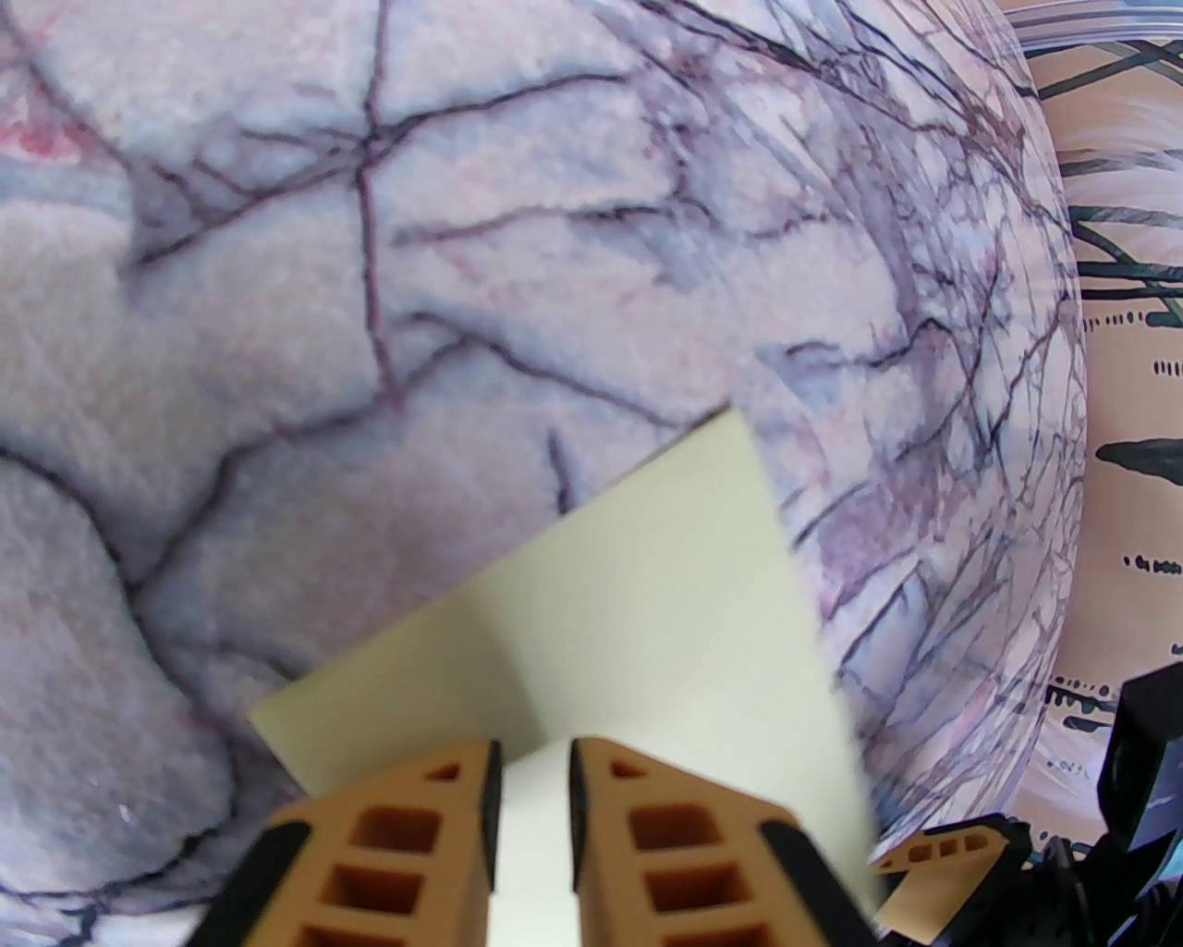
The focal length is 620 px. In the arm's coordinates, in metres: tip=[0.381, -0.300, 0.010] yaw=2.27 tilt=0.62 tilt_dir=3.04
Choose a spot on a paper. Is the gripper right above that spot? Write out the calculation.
Paper: pixel (654, 622)
Where the gripper would land: (498, 736)
Error right in the picture: about 0.031 m
Error up in the picture: about 0.014 m
Picture right, in the arm's axes = (cos(yaw), sin(yaw)) = (cos(2.27), sin(2.27)) = (-0.644, 0.765)
Picture up, in the arm's axes = (-sin(yaw), cos(yaw)) = (-0.765, -0.644)
Move = error right * picture right + error up * picture up = 0.031 * (-0.644, 0.765) + 0.014 * (-0.765, -0.644) = (-0.031, 0.015) m
Goal = tip + move = (0.381, -0.300) + (-0.031, 0.015) = (0.350, -0.285) m
Distance to move = sqrt((-0.031)^2 + 0.015^2) = 0.034 m
Lined up (within 0.02 m)? 0.034 >= 0.02, so no
